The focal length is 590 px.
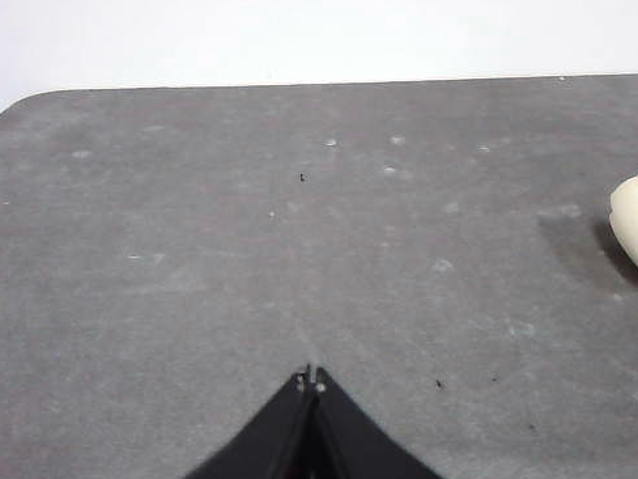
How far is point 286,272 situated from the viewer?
37.2cm

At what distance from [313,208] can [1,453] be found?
0.26 m

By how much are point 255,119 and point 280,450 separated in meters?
0.56

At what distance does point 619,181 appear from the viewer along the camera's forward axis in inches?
18.68

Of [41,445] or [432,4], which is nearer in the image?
[41,445]

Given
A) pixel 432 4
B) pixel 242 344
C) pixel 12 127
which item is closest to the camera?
pixel 242 344

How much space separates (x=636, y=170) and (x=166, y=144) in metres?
0.41

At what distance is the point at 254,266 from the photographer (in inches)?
15.01

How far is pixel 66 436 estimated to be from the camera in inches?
10.31

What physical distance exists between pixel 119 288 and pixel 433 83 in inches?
19.28

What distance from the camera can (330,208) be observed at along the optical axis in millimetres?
447

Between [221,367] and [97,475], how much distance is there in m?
0.08

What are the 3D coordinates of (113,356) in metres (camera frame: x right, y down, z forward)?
(-0.108, 0.061, 0.307)

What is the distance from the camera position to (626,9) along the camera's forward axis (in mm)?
704

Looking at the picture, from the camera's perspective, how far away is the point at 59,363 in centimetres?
30.4

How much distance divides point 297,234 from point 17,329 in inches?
7.21

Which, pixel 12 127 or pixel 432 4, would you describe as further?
pixel 432 4

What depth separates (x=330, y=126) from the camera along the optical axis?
60.4cm

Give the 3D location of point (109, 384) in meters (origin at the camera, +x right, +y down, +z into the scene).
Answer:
(-0.104, 0.072, 0.290)

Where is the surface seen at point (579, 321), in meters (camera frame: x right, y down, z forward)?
(0.142, 0.045, 0.324)

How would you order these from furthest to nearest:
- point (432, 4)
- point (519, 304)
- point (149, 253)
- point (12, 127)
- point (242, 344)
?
point (432, 4), point (12, 127), point (149, 253), point (519, 304), point (242, 344)

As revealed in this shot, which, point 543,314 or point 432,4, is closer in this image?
point 543,314

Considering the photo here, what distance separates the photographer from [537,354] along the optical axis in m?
0.30
